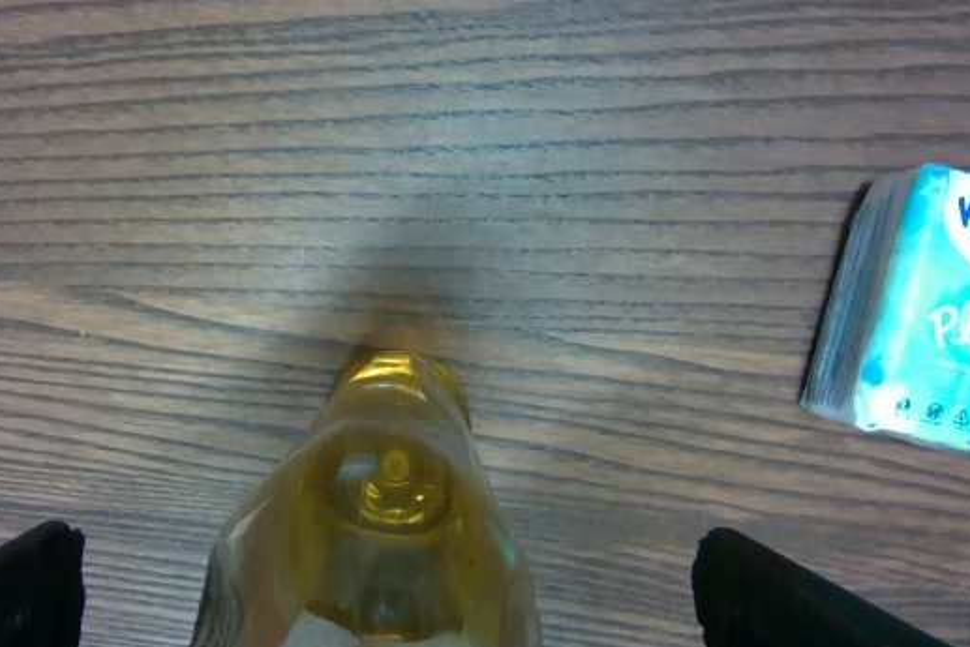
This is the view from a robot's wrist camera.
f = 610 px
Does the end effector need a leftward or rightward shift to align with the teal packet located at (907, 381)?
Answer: Right.
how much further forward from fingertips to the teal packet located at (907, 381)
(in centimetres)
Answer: 7.4 centimetres.
